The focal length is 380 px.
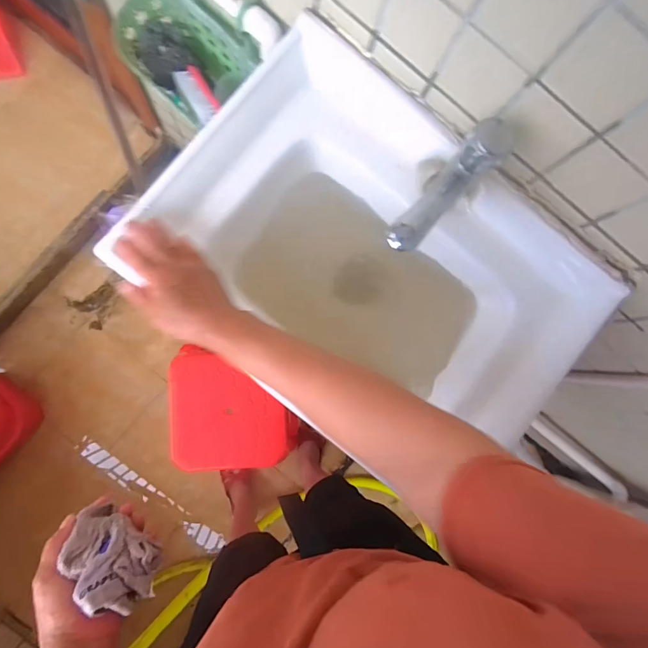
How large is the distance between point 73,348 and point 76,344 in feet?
0.047

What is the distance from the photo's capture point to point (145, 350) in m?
1.147

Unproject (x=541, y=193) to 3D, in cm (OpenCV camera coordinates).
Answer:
(24.7, -14.9, 45.4)

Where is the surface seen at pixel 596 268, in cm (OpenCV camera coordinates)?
(31.2, -6.4, 45.6)

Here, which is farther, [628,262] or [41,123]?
[41,123]

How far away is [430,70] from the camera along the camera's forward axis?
41.9 cm

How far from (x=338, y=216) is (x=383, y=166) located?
0.093 metres

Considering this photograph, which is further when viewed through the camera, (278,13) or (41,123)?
(41,123)

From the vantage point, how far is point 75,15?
1.771ft

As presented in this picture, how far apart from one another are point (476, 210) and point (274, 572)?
0.455 m

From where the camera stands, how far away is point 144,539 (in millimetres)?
351

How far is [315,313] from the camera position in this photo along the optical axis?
0.615 m

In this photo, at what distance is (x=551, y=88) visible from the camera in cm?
35.3

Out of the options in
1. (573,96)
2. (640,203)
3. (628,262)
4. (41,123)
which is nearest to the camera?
(573,96)

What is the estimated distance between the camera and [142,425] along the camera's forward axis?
112.8cm

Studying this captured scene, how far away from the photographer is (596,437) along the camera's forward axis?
0.895m

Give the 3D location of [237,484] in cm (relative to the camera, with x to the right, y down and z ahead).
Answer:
(-25.4, 46.9, 109.7)

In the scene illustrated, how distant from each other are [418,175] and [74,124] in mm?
1282

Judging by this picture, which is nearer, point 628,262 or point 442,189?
point 442,189

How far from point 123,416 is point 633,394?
4.036 feet

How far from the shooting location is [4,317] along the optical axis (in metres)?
1.042

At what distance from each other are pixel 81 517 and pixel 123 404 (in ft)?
2.835

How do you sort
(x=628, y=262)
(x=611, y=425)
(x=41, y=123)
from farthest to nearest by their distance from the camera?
(x=41, y=123), (x=611, y=425), (x=628, y=262)
